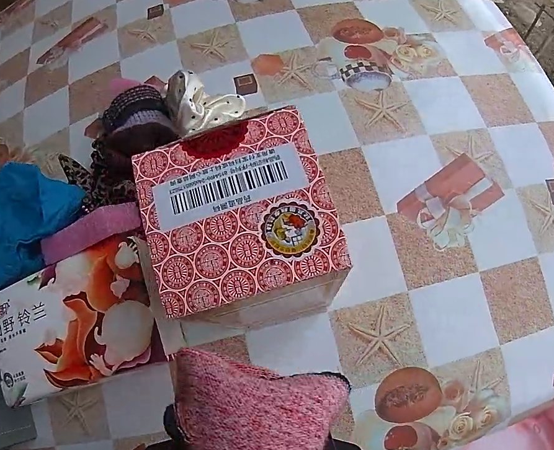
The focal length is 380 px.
Out of the spot at column 459, row 30 and the spot at column 75, row 173, the one further from the camera is the spot at column 459, row 30.
Of the spot at column 467, row 301 and the spot at column 99, row 101, the camera is farther from the spot at column 99, row 101.
Going straight from the spot at column 67, row 134 to the spot at column 99, row 101 covers 1.9 inches.
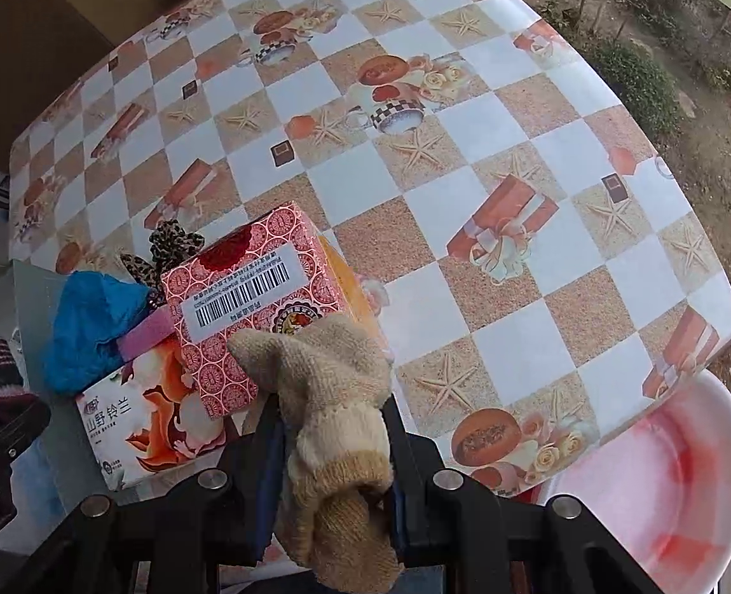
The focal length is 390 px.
Out of the spot at column 506, row 287 and the spot at column 136, row 544, the one further from the camera is the spot at column 506, row 287.
Of the spot at column 534, row 63 and the spot at column 100, row 56, the camera is farther from the spot at column 100, row 56.
Going straight from the spot at column 534, row 63 to the spot at column 506, row 287 covers 9.5 inches.
